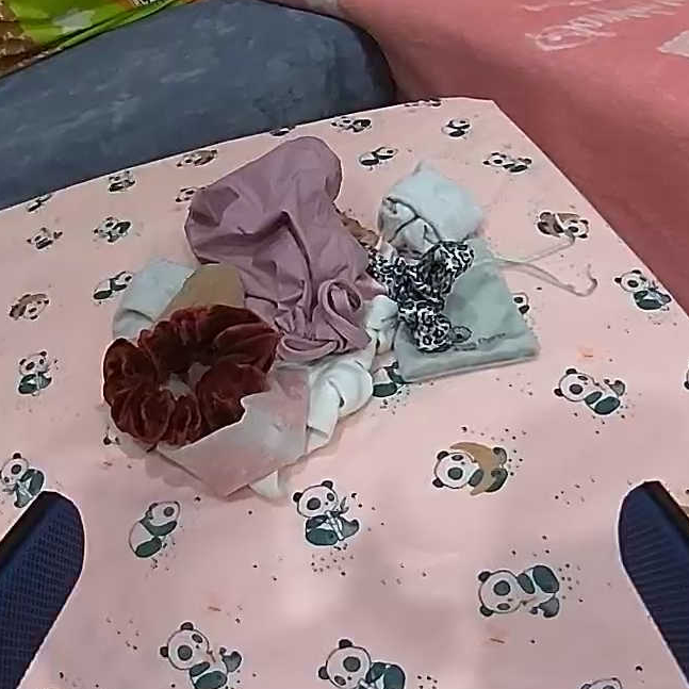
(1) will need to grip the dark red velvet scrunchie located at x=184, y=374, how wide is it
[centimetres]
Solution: 6.1 centimetres
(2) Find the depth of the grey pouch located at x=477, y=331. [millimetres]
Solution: 359 millimetres
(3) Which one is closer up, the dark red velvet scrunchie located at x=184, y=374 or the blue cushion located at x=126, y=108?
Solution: the dark red velvet scrunchie
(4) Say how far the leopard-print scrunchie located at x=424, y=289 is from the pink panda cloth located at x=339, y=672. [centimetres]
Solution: 20.0 centimetres
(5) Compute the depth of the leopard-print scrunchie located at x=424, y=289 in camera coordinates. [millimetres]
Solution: 351 millimetres
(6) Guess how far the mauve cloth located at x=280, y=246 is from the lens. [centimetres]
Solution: 35.0 centimetres
